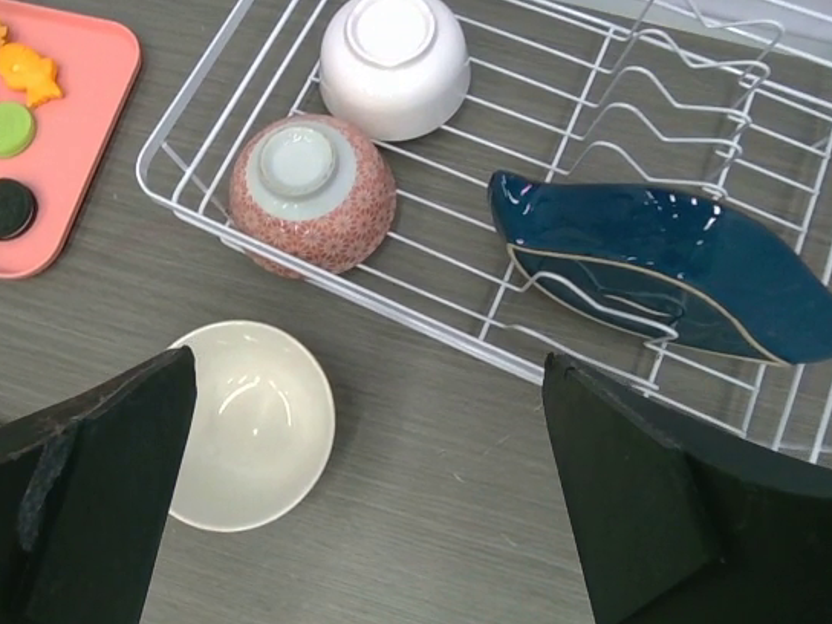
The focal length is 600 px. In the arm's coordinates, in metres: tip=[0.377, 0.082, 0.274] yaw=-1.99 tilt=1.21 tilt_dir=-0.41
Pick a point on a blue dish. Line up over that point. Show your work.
Blue dish: at (658, 262)
Spot straight below the gripper: (382, 448)
Error right in the picture ≈ 0.142 m
Error up in the picture ≈ 0.083 m
Picture right, in the arm's axes = (cos(yaw), sin(yaw)) = (cos(-1.99), sin(-1.99)) = (-0.407, -0.913)
Picture up, in the arm's axes = (-sin(yaw), cos(yaw)) = (0.913, -0.407)
Move = error right × picture right + error up × picture up = 0.142 × (-0.407, -0.913) + 0.083 × (0.913, -0.407) = (0.018, -0.163) m
Target = tip + move = (0.377, 0.082) + (0.018, -0.163) = (0.395, -0.081) m
Length of the move = √(0.018² + (-0.163)²) = 0.164 m
Already lined up (within 0.02 m)? 0.164 ≥ 0.02, so no
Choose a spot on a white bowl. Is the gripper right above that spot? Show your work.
White bowl: at (260, 439)
Spot straight below the gripper: (382, 448)
Error right in the picture ≈ -0.078 m
Error up in the picture ≈ 0.005 m
Picture right, in the arm's axes = (cos(yaw), sin(yaw)) = (cos(-1.99), sin(-1.99)) = (-0.407, -0.913)
Picture up, in the arm's axes = (-sin(yaw), cos(yaw)) = (0.913, -0.407)
Move = error right × picture right + error up × picture up = -0.078 × (-0.407, -0.913) + 0.005 × (0.913, -0.407) = (0.036, 0.069) m
Target = tip + move = (0.377, 0.082) + (0.036, 0.069) = (0.413, 0.151) m
Length of the move = √(0.036² + 0.069²) = 0.078 m
Lined up (within 0.02 m)? 0.078 ≥ 0.02, so no
